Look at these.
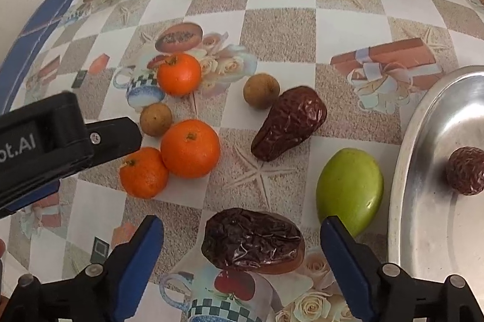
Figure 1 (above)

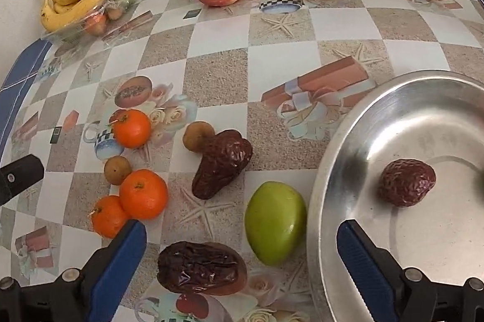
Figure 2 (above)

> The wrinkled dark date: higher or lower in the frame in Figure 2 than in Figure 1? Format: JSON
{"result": "lower"}
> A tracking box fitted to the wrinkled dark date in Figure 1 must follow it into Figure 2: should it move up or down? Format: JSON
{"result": "down"}
